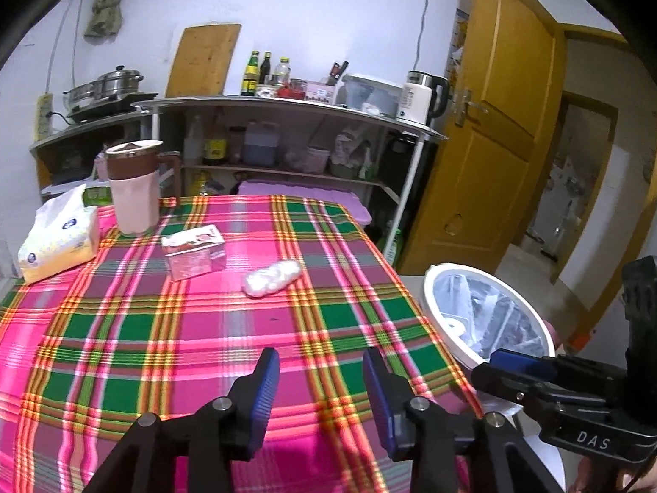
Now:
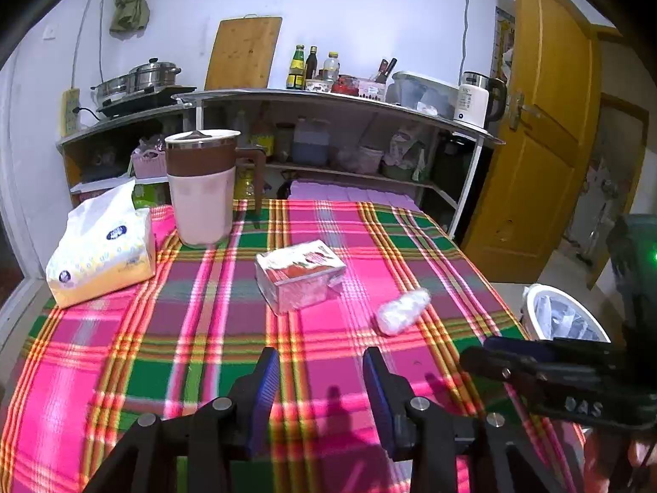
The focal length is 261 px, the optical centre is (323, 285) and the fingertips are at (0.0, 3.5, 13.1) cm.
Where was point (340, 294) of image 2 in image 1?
[225, 267]
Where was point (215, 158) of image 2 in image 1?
[142, 164]
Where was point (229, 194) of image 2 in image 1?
[154, 193]
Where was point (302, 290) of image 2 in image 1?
[189, 261]
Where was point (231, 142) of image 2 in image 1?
[155, 150]
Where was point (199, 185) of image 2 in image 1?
[129, 186]
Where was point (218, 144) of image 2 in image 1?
[145, 153]
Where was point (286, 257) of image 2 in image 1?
[183, 237]
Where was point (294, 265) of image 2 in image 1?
[187, 243]
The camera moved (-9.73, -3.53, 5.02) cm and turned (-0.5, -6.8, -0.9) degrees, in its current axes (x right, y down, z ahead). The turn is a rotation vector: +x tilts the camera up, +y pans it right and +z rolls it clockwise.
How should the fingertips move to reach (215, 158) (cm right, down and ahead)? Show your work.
In image 1: (142, 164)
Lens distortion: too large to triangulate
Estimated depth ~ 23.5 cm
Right of the camera ~ -11.4 cm
Down from the camera ~ -13.4 cm
From the fingertips = (right, down, depth) - fingertips = (-11.4, -13.4, 23.5) - (0.0, 3.5, 13.1) = (-11.4, -16.9, 10.4) cm
Is that point where the fingertips would close? no
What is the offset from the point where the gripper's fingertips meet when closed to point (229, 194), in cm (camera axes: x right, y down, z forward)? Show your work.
In image 1: (154, 193)
Lens distortion: too large to triangulate
Estimated depth ~ 28.1 cm
Right of the camera ~ -11.1 cm
Down from the camera ~ -10.8 cm
From the fingertips = (right, down, depth) - fingertips = (-11.1, -10.8, 28.1) - (0.0, 3.5, 13.1) = (-11.1, -14.3, 15.0) cm
Is that point where the fingertips would close? no
